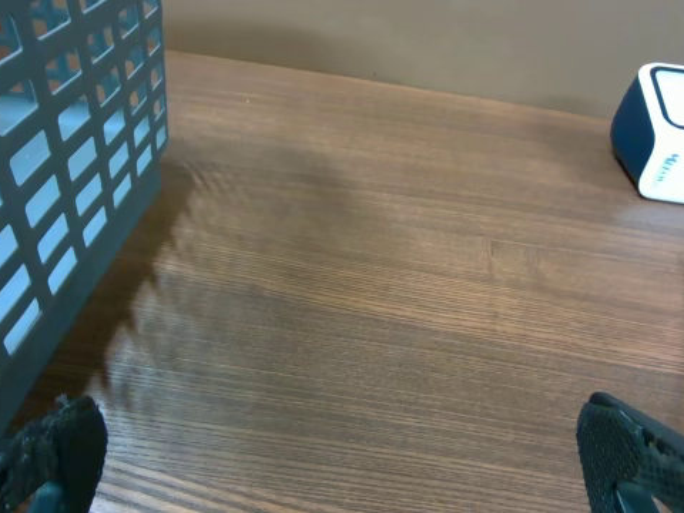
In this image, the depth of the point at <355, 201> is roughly 393 mm.
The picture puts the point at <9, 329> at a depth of 201 mm.
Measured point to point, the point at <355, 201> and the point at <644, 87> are 304 mm apart.
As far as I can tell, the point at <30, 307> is 228 mm from the camera.
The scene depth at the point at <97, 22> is 222 mm.
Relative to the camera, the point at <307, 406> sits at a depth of 253 mm.
